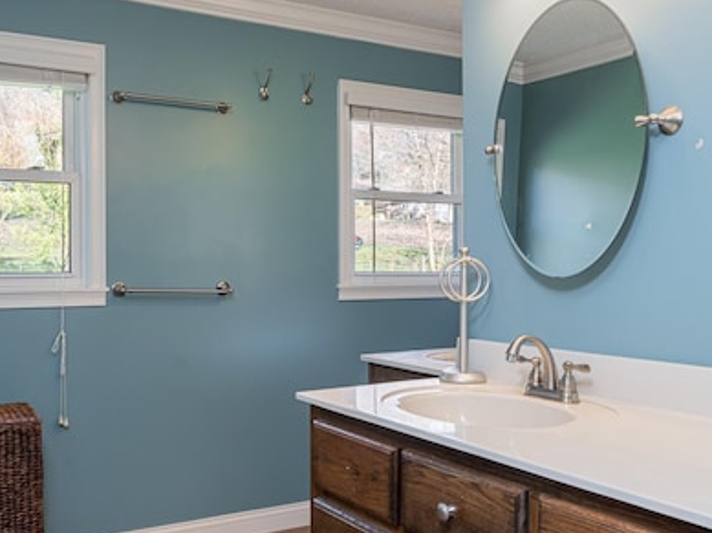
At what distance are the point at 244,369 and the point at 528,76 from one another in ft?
6.48

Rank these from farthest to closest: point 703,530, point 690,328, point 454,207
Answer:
1. point 454,207
2. point 690,328
3. point 703,530

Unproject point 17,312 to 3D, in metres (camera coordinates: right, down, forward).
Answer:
(-1.36, 0.19, 2.97)

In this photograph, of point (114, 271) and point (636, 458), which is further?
point (114, 271)

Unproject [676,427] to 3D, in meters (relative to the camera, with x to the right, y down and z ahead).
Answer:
(0.60, 0.30, 1.37)

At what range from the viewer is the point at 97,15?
10.4 ft

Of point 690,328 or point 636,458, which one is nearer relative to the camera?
point 636,458

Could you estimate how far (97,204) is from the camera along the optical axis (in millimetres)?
3127

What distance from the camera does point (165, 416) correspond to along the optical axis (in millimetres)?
3240

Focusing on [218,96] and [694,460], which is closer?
[694,460]

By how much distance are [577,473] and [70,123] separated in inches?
109

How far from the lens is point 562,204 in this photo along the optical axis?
6.23ft

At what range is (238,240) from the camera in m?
3.47

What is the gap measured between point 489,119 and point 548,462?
130 centimetres

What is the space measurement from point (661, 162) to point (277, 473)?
8.11 feet

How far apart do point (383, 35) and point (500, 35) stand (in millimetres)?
1777

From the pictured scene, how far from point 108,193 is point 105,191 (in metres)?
0.02

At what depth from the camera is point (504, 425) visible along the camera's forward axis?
5.70 feet

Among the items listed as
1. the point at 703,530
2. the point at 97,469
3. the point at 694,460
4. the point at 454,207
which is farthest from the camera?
the point at 454,207

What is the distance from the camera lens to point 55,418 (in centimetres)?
301

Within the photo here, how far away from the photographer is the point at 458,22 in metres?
3.84

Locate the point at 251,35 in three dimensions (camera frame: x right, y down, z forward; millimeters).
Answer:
(-481, -1053, 3522)

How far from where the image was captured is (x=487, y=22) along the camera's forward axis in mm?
2207
